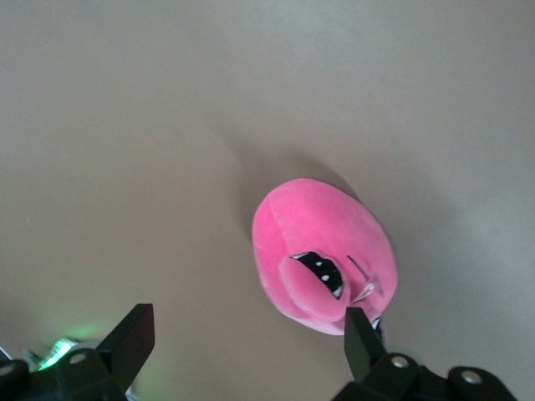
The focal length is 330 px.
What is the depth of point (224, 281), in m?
0.487
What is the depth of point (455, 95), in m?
0.348
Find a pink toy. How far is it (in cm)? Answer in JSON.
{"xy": [323, 255], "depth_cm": 30.7}
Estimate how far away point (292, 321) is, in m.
0.478
